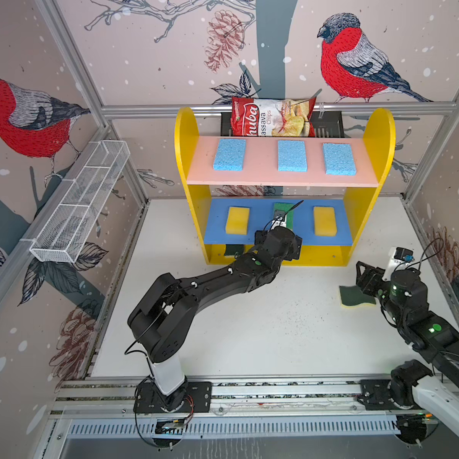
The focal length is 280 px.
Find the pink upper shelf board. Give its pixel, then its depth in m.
(260, 167), 0.740 m
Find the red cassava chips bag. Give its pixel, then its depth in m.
(292, 117), 0.877 m
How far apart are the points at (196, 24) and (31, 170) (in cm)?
59.1
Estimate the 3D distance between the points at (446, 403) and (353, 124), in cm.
85.4
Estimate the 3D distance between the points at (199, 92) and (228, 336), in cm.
79.6
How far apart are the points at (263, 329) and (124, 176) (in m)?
0.816
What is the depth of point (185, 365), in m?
0.823
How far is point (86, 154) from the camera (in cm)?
86.8
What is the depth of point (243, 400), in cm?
74.9
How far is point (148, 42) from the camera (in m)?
0.820
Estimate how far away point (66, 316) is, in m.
0.808
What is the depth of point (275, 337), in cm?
86.0
